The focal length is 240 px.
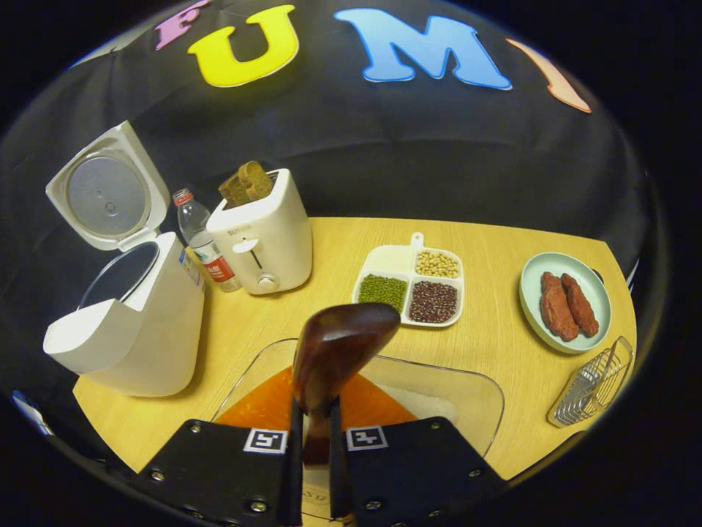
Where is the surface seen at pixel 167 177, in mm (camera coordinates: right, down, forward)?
(-602, -344, 564)

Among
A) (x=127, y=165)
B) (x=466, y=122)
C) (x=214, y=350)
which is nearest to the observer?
(x=127, y=165)

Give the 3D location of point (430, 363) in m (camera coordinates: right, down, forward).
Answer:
(0.101, 0.134, 0.251)

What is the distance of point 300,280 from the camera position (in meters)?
0.363

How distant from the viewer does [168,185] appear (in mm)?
584

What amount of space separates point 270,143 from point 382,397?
603 millimetres

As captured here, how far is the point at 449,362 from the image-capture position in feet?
0.807

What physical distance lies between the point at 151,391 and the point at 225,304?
0.746 feet

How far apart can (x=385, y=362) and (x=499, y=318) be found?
18.4 centimetres

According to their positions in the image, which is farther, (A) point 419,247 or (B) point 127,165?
(A) point 419,247

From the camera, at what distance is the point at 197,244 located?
302mm

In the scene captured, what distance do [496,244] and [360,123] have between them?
39.5 centimetres

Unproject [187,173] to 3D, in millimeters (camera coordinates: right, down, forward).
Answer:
(-498, -334, 556)

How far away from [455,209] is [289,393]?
1.862 feet

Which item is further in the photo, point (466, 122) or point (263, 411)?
point (466, 122)

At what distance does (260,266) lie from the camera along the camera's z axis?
315 mm

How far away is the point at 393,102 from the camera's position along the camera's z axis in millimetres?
383

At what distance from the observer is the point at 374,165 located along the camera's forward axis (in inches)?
19.73

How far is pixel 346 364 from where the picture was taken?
7.0 centimetres

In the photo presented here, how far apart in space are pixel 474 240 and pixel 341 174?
34.3cm

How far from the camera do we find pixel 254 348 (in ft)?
0.974

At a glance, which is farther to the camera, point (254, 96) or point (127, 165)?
point (254, 96)

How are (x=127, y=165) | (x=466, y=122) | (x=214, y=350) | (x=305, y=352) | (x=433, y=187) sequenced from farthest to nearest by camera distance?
(x=433, y=187) > (x=466, y=122) > (x=214, y=350) > (x=127, y=165) > (x=305, y=352)
